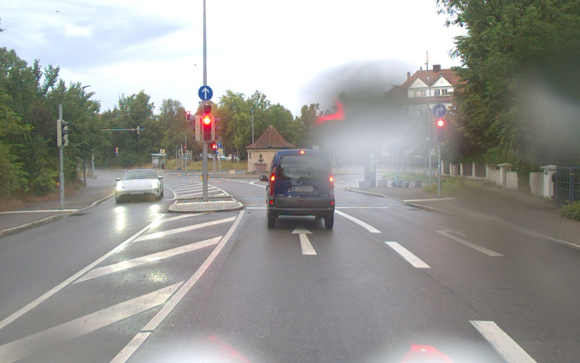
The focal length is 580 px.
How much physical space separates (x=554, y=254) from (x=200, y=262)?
245 inches

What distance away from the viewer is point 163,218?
16.7 metres

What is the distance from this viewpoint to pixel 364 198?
25378 millimetres

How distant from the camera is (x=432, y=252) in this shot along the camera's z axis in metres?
10.3

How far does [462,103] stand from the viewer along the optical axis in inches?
980

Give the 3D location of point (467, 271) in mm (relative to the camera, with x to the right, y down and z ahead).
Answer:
(2599, 1258, 8348)

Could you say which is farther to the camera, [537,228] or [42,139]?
[42,139]

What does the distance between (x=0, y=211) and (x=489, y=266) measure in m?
19.2

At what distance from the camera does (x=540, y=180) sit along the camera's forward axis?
18.7 metres

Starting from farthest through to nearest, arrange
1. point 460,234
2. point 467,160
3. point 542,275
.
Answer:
1. point 467,160
2. point 460,234
3. point 542,275

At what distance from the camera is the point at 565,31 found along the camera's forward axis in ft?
62.2

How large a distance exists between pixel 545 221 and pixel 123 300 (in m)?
11.3

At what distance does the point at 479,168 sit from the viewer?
50503 millimetres

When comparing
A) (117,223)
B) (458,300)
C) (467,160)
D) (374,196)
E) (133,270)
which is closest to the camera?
(458,300)

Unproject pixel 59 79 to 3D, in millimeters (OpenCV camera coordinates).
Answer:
(-11532, -4885, 29127)

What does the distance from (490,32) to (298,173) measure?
7.77 m

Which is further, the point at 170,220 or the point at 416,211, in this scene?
the point at 416,211

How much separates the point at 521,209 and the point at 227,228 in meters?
9.43

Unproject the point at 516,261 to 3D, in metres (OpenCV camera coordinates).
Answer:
(3.73, 1.25, 9.41)

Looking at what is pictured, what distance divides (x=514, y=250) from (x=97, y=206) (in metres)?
18.2

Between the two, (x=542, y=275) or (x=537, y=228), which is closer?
(x=542, y=275)

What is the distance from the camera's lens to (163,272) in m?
8.43

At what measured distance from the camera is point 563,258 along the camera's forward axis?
9.51 m
